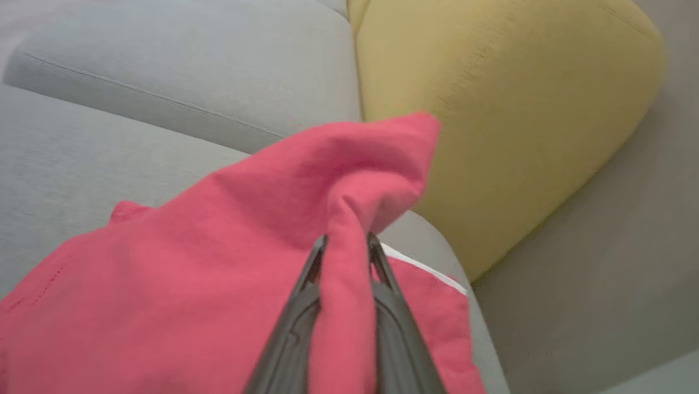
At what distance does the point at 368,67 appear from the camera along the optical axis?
0.881 meters

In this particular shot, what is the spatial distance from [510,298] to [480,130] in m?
0.334

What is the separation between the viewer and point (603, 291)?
1.442 ft

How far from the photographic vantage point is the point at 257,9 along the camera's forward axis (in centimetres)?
84.8

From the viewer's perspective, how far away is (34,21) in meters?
1.080

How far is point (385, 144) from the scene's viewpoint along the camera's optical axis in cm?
10.5

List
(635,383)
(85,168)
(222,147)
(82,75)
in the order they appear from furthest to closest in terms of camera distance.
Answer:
(635,383) > (82,75) > (222,147) > (85,168)

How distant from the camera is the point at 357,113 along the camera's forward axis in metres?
0.659

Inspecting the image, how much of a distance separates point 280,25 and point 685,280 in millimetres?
904

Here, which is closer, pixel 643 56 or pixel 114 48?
pixel 643 56

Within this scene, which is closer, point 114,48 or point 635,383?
point 114,48

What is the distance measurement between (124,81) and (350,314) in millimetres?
520

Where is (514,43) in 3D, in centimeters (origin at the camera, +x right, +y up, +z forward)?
(19.4, 18.0, 38.4)

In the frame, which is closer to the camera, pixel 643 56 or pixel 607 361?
pixel 643 56

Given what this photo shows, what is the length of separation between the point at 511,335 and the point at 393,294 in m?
0.597

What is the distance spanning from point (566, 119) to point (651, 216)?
6.92 inches

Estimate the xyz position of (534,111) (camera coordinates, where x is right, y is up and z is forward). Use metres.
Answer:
(0.238, 0.109, 0.414)

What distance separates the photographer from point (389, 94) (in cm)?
61.1

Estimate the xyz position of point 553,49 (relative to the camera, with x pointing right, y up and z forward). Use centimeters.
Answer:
(23.9, 17.2, 37.9)

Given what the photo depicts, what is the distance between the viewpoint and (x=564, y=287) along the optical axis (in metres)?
0.494

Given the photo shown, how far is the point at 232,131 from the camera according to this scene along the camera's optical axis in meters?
0.473

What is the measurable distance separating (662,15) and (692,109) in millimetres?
189

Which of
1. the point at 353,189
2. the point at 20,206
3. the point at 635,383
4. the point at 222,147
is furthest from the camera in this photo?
the point at 635,383
